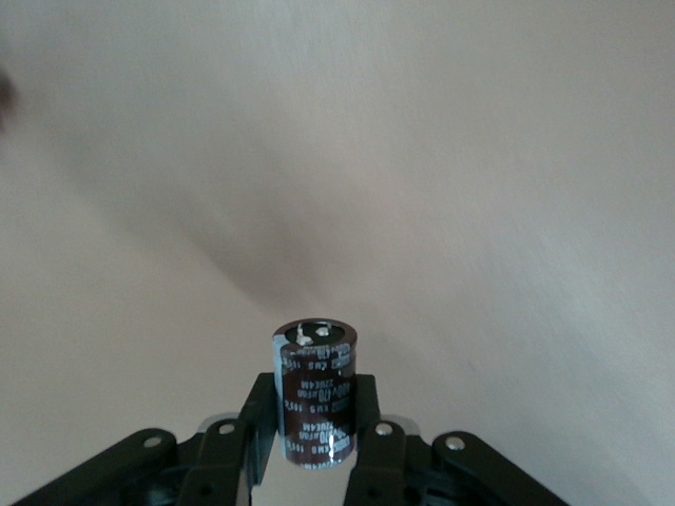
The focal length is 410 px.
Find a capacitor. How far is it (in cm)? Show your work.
Pixel: (314, 350)
Endpoints: (314, 318), (314, 468)
Size in pixels = 468 - 318 = 150 px
Real size ≈ 5.1 cm
Depth = focal length · real size / size in pixels = 410 · 5.1 / 150 = 13.9 cm
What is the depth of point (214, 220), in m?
0.219
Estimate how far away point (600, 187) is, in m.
0.193
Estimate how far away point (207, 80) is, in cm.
20.0
